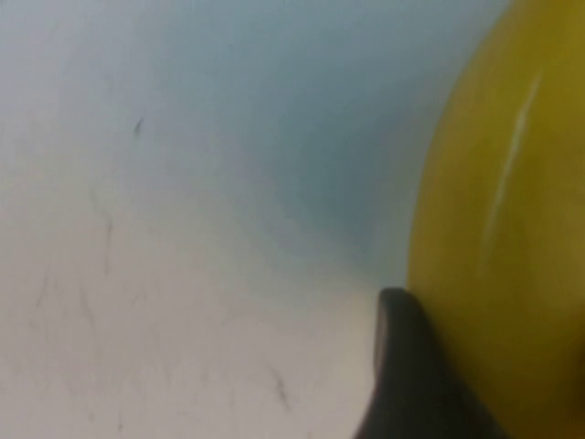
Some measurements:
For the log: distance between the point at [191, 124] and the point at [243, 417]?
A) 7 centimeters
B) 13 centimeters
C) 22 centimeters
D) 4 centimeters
A
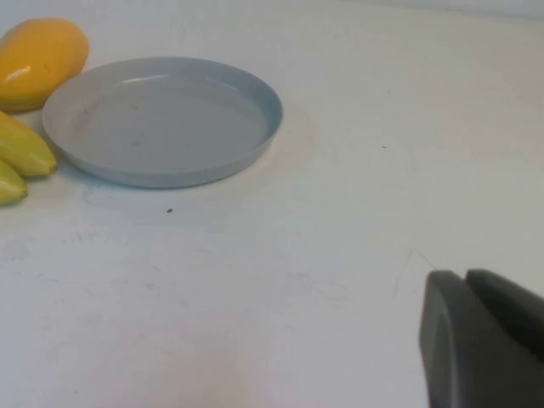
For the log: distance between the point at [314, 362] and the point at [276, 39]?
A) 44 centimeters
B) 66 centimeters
A
